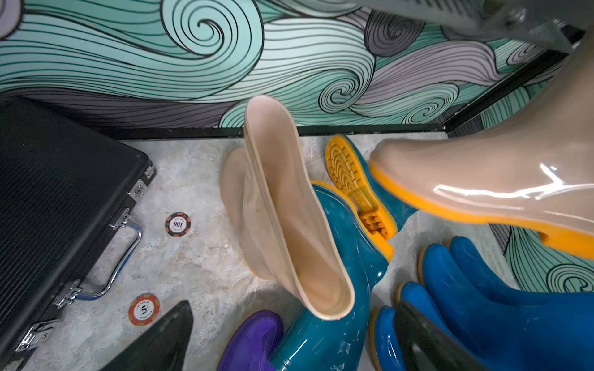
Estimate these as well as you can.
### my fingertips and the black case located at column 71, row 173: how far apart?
~38.7 centimeters

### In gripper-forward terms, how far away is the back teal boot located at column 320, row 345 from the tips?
~11.8 centimeters

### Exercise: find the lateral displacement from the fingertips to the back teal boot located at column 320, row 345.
Right: 4.2 centimeters

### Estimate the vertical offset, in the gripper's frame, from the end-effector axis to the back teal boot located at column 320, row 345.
Down: 25.1 centimeters

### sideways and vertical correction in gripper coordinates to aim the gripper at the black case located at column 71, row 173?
Left: 32.0 centimeters; down: 2.7 centimeters

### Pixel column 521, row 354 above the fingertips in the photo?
No

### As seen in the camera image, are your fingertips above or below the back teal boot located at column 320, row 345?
Above

